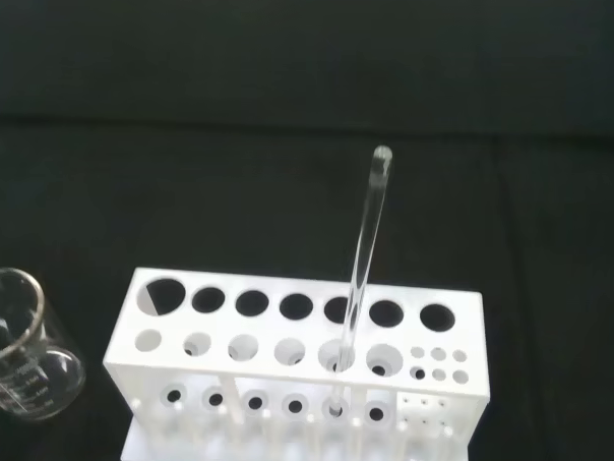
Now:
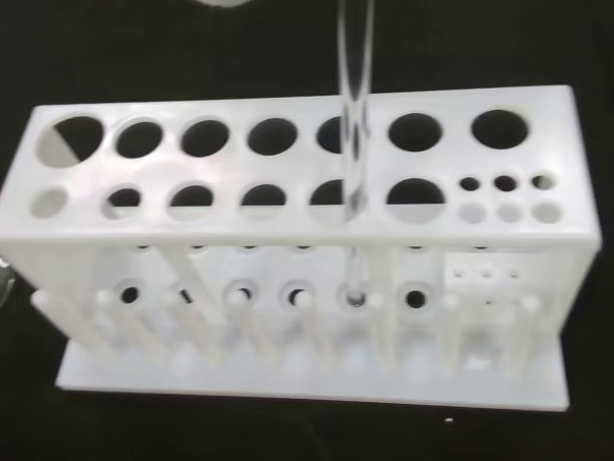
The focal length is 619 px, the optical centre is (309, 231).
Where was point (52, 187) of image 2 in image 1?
[150, 330]
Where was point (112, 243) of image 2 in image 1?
[191, 372]
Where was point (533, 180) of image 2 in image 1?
[453, 355]
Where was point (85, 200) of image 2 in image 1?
[173, 341]
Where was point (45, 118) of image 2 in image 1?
[143, 277]
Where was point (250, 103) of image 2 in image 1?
[283, 281]
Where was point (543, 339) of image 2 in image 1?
[457, 449]
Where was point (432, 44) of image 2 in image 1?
[395, 222]
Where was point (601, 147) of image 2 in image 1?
[504, 314]
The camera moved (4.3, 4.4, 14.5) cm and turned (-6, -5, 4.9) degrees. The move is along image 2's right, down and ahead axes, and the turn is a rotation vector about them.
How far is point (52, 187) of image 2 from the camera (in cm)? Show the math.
Match in image 1: (150, 330)
Lens distortion: small
Corrected for the turn = (150, 330) rotated by (6, 5, -4.9) degrees = (214, 274)
Shift in x = 214 − 52 = 162 px
Pixels from centre = 214 − 309 = -95 px
Depth = (focal length × move right − pixels from centre × move ahead) ÷ shift = (619 × 4.3 − (-95) × 14.5) ÷ 162 = (2661.7 − (-1377.5)) ÷ 162 = 4039.2 ÷ 162 = 24.9 cm
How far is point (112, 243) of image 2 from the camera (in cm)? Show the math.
Match in image 1: (191, 372)
Lens distortion: small
Corrected for the turn = (191, 372) rotated by (6, 5, -4.9) degrees = (257, 311)
Shift in x = 257 − 112 = 145 px
Pixels from centre = 257 − 309 = -52 px
Depth = (focal length × move right − pixels from centre × move ahead) ÷ shift = (619 × 4.3 − (-52) × 14.5) ÷ 145 = (2661.7 − (-754)) ÷ 145 = 3415.7 ÷ 145 = 23.6 cm
